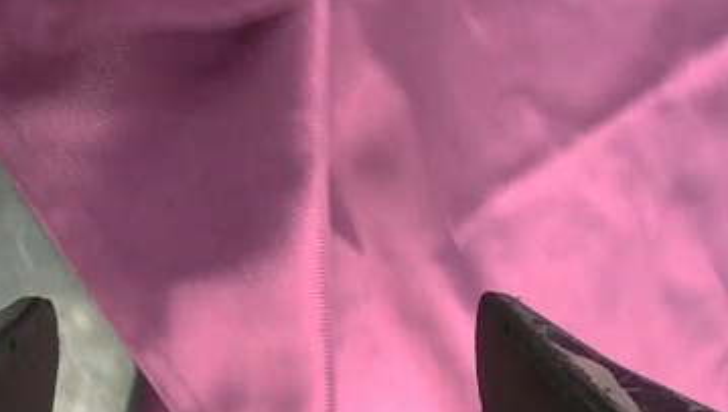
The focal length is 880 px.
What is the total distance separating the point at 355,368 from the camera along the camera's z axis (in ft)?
0.73

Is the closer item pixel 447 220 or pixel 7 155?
pixel 7 155

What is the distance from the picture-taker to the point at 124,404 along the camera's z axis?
195 millimetres

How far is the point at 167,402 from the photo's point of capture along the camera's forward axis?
196 mm

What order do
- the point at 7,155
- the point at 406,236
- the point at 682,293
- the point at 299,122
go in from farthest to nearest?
the point at 682,293
the point at 406,236
the point at 299,122
the point at 7,155

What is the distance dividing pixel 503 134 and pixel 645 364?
94 mm

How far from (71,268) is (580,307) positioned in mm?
145

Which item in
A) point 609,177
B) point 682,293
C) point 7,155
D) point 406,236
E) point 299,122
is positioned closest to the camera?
point 7,155

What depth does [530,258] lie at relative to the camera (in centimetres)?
24.3

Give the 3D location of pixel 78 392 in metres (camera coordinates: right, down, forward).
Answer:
(-0.064, 0.041, 0.189)

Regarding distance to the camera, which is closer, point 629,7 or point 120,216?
point 120,216

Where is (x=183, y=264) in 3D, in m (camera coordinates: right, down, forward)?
(-0.041, 0.013, 0.194)

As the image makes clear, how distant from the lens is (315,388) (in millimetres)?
209

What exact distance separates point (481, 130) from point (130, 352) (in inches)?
4.03

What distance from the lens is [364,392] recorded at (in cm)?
22.6

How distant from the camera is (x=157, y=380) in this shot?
0.19 m

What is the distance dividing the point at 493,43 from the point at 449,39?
0.044 ft

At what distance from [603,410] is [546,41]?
0.489ft

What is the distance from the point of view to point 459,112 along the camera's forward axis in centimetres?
22.1

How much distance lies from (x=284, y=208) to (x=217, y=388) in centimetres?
4.6

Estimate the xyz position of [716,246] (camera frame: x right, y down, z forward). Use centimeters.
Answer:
(10.6, 1.2, 27.7)

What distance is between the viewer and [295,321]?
0.21 m
